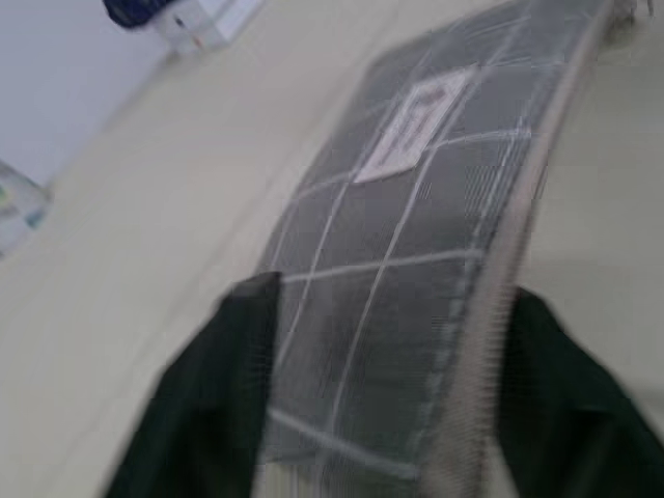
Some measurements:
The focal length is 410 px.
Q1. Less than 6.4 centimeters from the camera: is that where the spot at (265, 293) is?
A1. No

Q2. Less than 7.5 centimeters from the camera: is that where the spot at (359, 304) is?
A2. No

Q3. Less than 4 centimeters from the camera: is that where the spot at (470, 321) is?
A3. No

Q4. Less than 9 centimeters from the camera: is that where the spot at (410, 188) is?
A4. No

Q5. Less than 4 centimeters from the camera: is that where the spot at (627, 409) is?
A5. No

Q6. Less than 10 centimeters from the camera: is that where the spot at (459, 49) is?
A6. No

